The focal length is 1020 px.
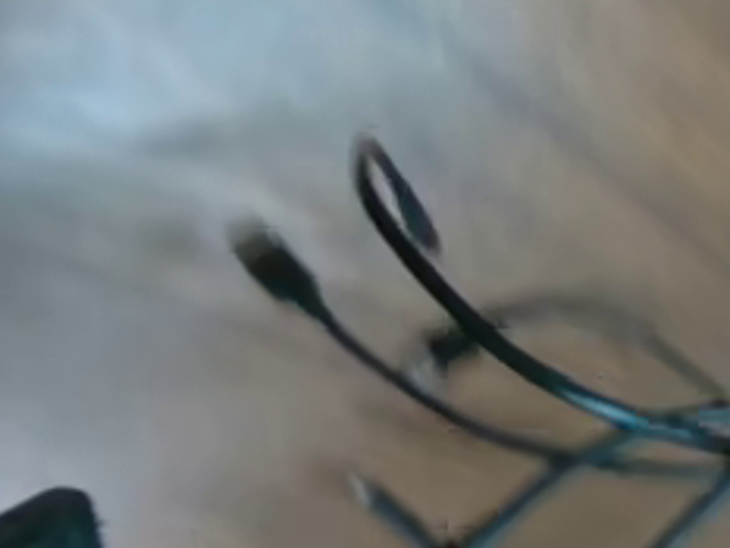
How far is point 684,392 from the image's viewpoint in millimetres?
487

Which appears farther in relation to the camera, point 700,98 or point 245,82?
point 700,98

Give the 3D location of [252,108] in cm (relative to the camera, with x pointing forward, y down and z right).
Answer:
(39.8, -6.3, -4.0)

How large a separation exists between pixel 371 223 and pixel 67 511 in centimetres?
32.5

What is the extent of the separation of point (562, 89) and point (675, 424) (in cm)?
17.7

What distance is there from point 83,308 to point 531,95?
7.61 inches

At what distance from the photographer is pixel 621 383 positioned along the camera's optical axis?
0.47 metres

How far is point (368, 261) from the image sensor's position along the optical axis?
1.389 feet

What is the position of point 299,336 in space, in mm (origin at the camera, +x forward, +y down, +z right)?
(420, 24, -23)

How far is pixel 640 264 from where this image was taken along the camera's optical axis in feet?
1.53

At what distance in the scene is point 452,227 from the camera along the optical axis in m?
0.43

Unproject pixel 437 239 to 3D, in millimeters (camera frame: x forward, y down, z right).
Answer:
(431, -14, 31)

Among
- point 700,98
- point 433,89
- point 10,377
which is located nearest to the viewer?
point 10,377

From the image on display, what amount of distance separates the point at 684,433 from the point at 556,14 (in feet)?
0.71

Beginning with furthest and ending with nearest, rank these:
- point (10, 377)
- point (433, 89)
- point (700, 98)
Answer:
point (700, 98)
point (433, 89)
point (10, 377)

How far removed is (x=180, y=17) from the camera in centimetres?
38.4

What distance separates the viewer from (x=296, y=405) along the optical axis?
1.393 feet

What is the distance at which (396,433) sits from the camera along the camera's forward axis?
441mm

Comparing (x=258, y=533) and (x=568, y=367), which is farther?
(x=568, y=367)

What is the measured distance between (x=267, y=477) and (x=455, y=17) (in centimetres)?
19.9

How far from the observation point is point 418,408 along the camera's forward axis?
44.2cm

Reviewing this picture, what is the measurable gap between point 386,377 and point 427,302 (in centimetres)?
3.5

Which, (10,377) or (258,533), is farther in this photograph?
(258,533)
